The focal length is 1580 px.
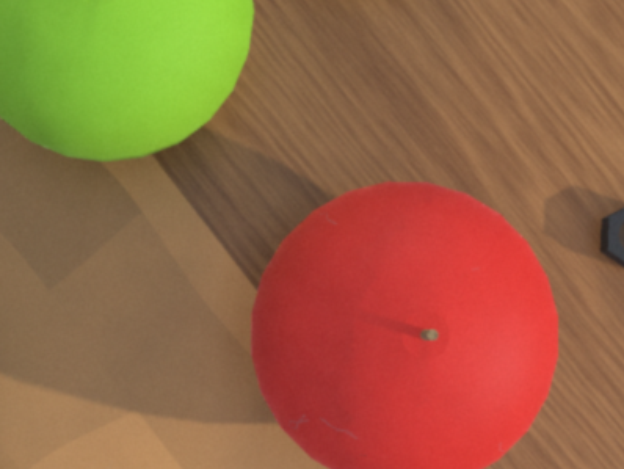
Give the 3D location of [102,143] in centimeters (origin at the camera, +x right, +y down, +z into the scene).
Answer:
(-5.1, -2.2, 38.7)

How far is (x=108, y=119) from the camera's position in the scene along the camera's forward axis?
379 millimetres

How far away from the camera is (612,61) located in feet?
1.474

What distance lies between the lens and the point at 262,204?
0.438m

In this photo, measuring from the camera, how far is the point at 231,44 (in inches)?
15.28

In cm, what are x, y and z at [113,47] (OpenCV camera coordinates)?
(-4.6, -4.4, 37.0)

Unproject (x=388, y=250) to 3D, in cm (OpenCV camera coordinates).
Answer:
(1.8, 0.4, 37.3)

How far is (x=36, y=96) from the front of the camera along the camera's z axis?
37.7cm

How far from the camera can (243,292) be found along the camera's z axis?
0.436 meters

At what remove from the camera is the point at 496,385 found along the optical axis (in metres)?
0.372

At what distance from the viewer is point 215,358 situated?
1.425 feet

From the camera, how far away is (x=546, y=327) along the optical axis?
38.3cm
